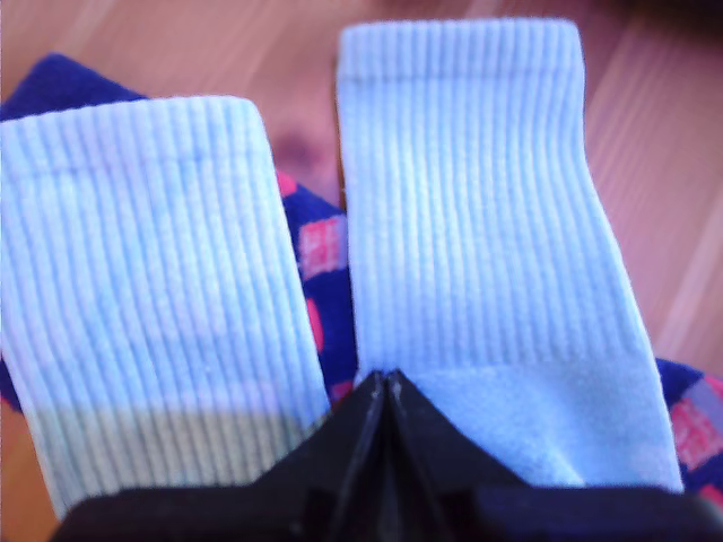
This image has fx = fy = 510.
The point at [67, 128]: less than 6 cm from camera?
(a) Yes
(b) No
b
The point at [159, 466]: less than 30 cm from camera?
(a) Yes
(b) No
a
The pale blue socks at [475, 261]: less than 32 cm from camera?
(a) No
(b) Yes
b
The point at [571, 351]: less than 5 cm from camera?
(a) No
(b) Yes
a
